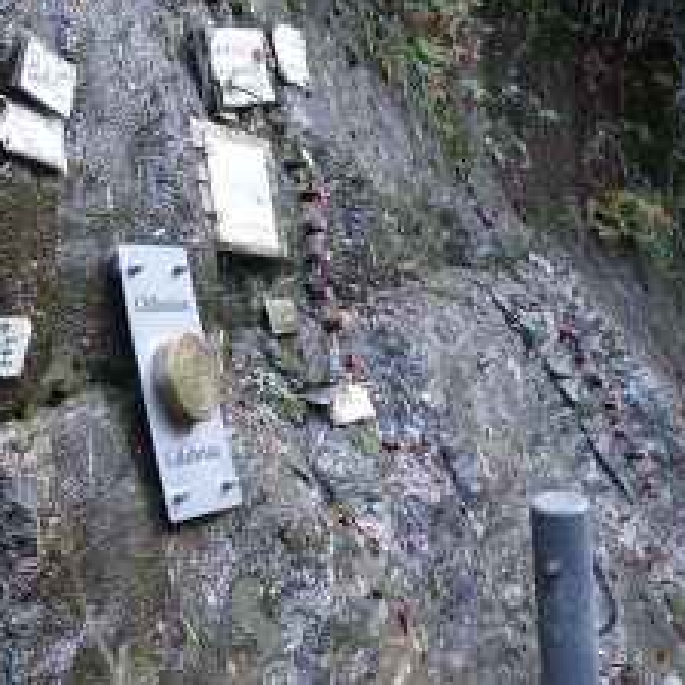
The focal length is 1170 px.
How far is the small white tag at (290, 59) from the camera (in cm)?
313.5
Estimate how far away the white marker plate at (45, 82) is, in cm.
210.5
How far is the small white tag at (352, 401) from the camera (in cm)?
285.5
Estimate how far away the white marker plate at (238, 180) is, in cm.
269.9
